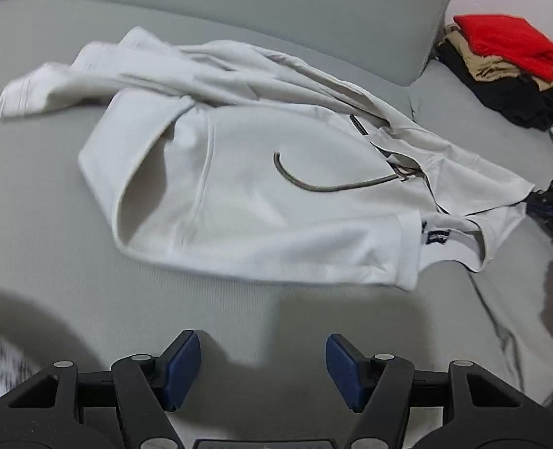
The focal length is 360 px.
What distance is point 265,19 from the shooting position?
545 millimetres

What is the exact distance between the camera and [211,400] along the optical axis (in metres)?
0.172

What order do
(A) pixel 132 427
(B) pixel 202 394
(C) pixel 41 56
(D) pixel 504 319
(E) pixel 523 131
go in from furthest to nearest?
(E) pixel 523 131 → (C) pixel 41 56 → (D) pixel 504 319 → (B) pixel 202 394 → (A) pixel 132 427

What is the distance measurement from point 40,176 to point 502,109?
65.1cm

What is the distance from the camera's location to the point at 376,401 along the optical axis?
7.5 cm

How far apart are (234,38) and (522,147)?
48.5 cm

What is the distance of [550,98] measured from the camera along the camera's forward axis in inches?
19.70

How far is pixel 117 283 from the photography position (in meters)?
0.196

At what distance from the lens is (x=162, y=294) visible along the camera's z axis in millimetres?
199

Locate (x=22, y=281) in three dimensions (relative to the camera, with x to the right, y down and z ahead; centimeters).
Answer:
(-14.8, 3.0, 17.2)

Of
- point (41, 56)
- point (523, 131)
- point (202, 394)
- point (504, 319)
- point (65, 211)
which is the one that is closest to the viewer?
point (202, 394)

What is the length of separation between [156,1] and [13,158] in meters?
0.440

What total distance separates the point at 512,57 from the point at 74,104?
0.663 metres

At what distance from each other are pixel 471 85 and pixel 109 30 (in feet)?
1.948

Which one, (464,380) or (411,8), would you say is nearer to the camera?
(464,380)

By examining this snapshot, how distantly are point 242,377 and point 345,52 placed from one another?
0.572 metres

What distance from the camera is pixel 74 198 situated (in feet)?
0.730

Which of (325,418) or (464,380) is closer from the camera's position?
(464,380)

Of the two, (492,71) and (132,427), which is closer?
(132,427)

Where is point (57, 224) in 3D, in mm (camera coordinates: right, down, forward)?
(-142, -3, 205)

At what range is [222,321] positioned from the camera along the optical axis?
20.1 centimetres

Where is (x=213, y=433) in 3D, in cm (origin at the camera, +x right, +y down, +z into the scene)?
(-3.2, 10.6, 16.1)

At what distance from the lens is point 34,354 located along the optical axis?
0.151 m
